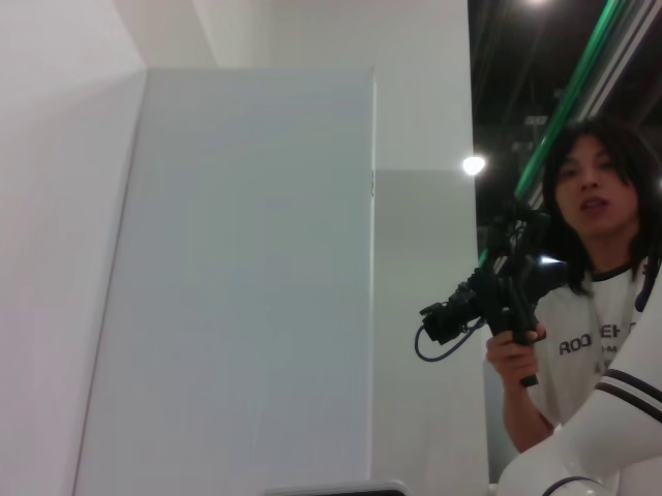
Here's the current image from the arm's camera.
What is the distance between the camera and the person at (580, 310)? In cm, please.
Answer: 116.6
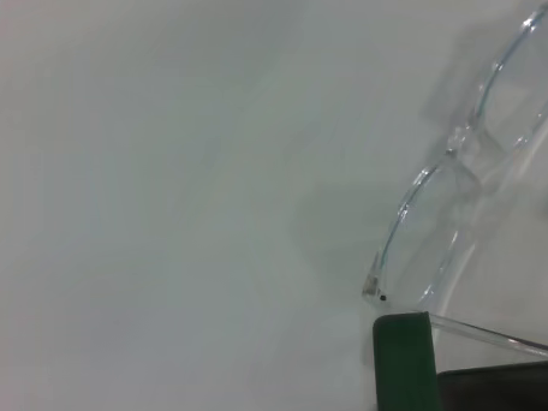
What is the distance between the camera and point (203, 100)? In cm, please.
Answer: 41.0
